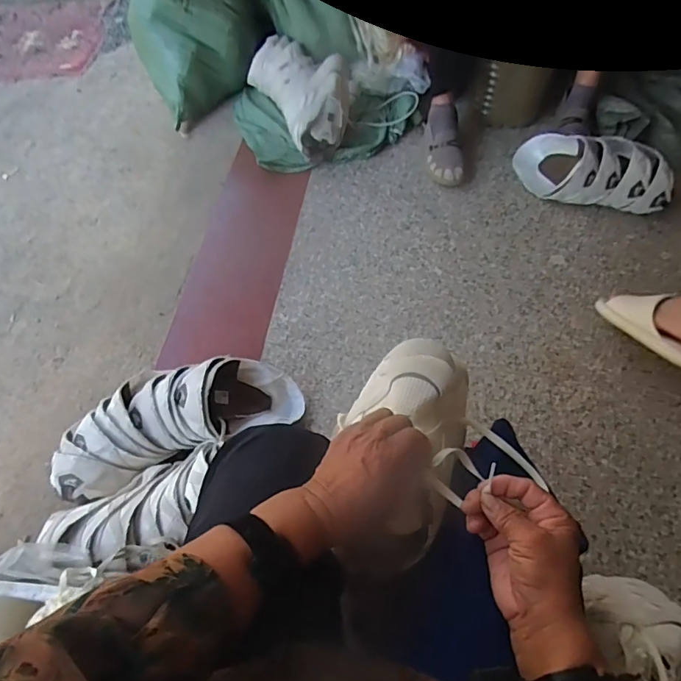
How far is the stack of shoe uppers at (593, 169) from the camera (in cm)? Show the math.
Edges: (512, 158), (674, 182)
Real size ≈ 39.9 cm
Size in the image = sqrt((674 - 512)^2 + (182 - 158)^2) = 164 px
Focal length ≈ 480 px
Depth = focal length * real size / size in the image = 480 * 39.9 / 164 = 116.8 cm
